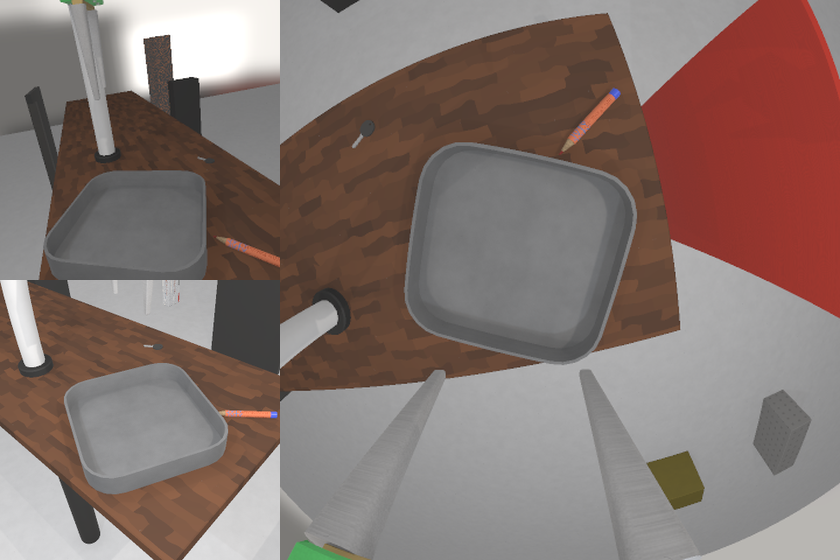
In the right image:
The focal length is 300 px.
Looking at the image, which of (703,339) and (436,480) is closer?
(703,339)

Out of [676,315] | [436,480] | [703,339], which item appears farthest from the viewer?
[436,480]

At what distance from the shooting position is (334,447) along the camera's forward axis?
5.658ft

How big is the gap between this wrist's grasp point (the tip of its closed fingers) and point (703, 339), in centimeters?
157.7

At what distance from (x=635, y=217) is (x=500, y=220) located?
188 mm

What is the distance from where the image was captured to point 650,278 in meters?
0.447

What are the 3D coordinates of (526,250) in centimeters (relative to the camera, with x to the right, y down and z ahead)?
(-4.8, -4.3, 42.7)

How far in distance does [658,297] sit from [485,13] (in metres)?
1.505

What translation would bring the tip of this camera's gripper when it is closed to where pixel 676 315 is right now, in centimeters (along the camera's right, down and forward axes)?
(22.0, 0.3, 30.0)

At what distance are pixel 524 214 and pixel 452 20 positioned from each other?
1.394 m

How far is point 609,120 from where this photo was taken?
0.382 m

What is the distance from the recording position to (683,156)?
0.828 meters

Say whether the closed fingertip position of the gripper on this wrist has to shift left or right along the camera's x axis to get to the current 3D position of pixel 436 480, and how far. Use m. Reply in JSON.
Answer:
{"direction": "left", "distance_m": 0.895}

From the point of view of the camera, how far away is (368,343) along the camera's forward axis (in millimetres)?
468

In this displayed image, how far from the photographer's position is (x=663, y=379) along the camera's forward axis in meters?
1.544

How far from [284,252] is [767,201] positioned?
3.260 ft

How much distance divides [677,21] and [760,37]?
45.12 inches

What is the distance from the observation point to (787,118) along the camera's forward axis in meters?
0.358

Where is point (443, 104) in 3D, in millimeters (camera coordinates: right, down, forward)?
(-168, -262, 365)

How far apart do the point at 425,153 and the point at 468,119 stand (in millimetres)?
82

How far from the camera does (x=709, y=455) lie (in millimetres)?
1768

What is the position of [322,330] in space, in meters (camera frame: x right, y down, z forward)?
(-0.400, 0.087, 0.386)

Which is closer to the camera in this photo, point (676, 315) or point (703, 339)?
point (676, 315)

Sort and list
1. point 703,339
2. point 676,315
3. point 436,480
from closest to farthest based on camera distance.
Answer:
point 676,315, point 703,339, point 436,480

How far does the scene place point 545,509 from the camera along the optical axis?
1883 mm
